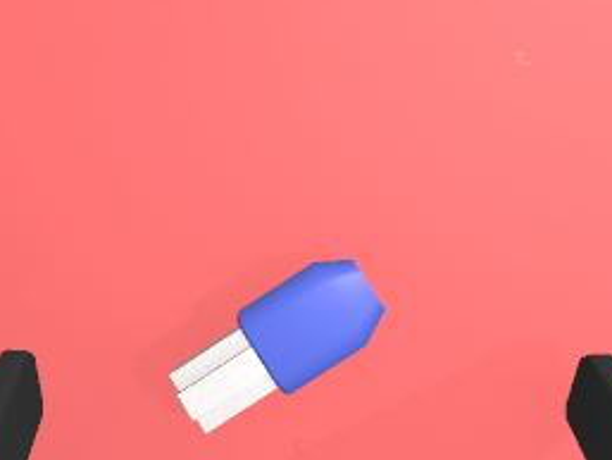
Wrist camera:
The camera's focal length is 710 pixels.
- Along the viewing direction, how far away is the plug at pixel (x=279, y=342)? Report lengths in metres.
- Estimated at 0.117 m.
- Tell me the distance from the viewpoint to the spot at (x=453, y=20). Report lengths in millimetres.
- Around 127 mm.
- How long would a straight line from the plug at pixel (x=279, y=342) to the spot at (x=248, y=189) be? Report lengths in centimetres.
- It comes to 2.9 cm.
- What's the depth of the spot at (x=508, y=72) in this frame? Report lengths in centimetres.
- Somewhere near 12.7 cm.
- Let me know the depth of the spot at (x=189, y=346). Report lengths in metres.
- Estimated at 0.129 m.
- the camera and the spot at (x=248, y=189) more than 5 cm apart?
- yes
